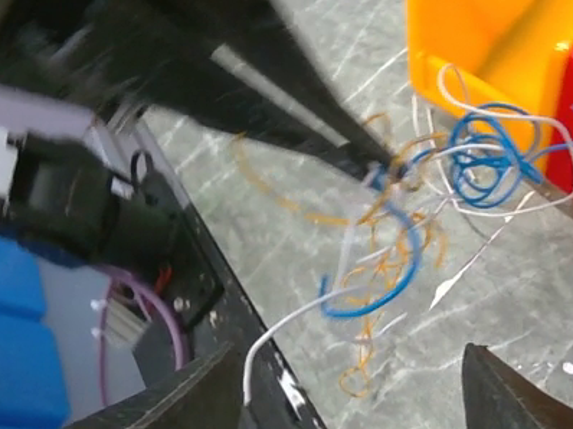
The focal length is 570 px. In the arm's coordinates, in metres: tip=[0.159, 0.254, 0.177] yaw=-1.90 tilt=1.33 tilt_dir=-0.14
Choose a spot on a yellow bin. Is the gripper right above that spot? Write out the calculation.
Yellow bin: pixel (500, 10)
Where the gripper would land: (570, 427)
Gap right in the picture ≈ 0.000 m
Gap up in the picture ≈ 0.245 m
Picture right, in the arm's axes = (cos(yaw), sin(yaw)) = (cos(-1.90), sin(-1.90)) = (-0.323, -0.946)
Picture up, in the arm's axes = (-sin(yaw), cos(yaw)) = (0.946, -0.323)
Move = gap right · picture right + gap up · picture up = 0.000 · (-0.323, -0.946) + 0.245 · (0.946, -0.323) = (0.232, -0.079) m
Target = tip + move = (0.159, 0.254) + (0.232, -0.079) = (0.391, 0.175) m
Distance to move = √(0.232² + (-0.079)²) = 0.245 m
Lined up (within 0.02 m)? 0.245 ≥ 0.02, so no
